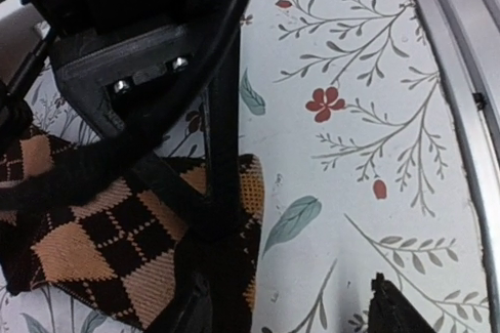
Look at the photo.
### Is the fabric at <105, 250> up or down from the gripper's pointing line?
Shift down.

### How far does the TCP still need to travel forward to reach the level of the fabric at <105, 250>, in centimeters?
3.5 centimeters ahead.

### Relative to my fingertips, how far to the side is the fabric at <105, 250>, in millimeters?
From here, 83 millimeters left.

